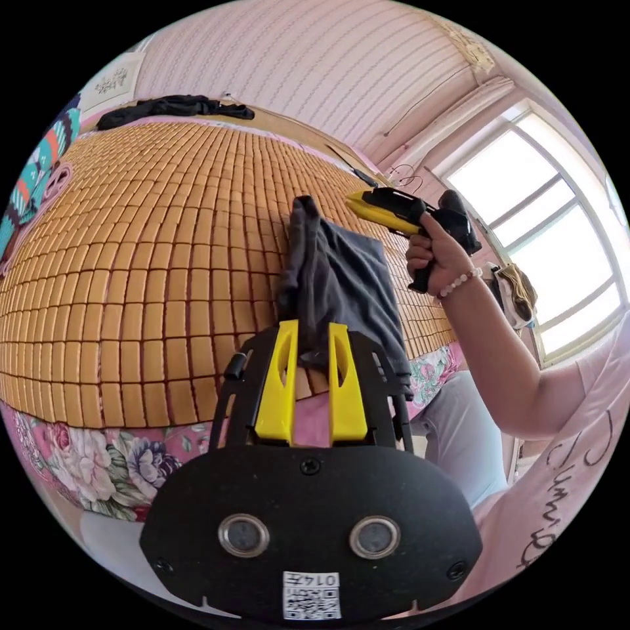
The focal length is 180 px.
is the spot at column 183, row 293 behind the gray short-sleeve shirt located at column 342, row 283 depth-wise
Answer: no
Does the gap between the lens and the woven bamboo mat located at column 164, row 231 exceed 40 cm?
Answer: no
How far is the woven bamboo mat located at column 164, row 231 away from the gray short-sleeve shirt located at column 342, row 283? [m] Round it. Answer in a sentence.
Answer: The gray short-sleeve shirt located at column 342, row 283 lies at a distance from the woven bamboo mat located at column 164, row 231 of about 0.25 m.
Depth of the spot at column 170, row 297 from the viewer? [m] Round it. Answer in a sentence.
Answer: Measured from the camera, the spot at column 170, row 297 is 0.15 m away.
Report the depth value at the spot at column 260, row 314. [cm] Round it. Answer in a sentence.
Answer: Measured from the camera, the spot at column 260, row 314 is 19 cm away.
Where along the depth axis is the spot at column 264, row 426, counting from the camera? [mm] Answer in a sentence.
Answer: The camera is separated from the spot at column 264, row 426 by 62 mm.
